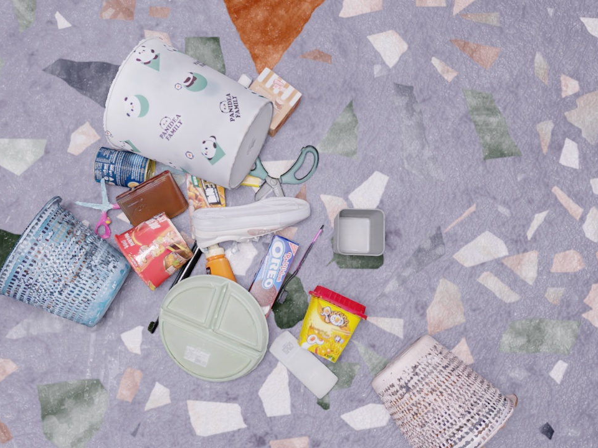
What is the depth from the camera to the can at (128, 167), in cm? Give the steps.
Edges: (94, 163), (153, 174)
Actual size across the line of sight: about 12.3 cm
Size in the image = sqrt((153 - 94)^2 + (174 - 163)^2) = 60 px
Focal length: about 570 px
Distance from the camera = focal length * actual size / size in the image = 570 * 12.3 / 60 = 116.8 cm
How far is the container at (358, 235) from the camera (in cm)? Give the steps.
Edges: (333, 232), (385, 232)
Actual size across the line of sight: about 10.4 cm
Size in the image = 385 - 333 = 52 px
Distance from the camera = focal length * actual size / size in the image = 570 * 10.4 / 52 = 114.0 cm
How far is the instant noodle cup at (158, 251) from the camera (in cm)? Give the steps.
Edges: (138, 224), (172, 275)
Actual size across the line of sight: about 12.0 cm
Size in the image = sqrt((172 - 138)^2 + (275 - 224)^2) = 61 px
Distance from the camera = focal length * actual size / size in the image = 570 * 12.0 / 61 = 112.1 cm
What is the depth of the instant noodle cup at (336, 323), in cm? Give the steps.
Edges: (342, 295), (314, 353)
Actual size across the line of sight: about 12.8 cm
Size in the image = sqrt((342 - 314)^2 + (353 - 295)^2) = 64 px
Distance from the camera = focal length * actual size / size in the image = 570 * 12.8 / 64 = 114.0 cm
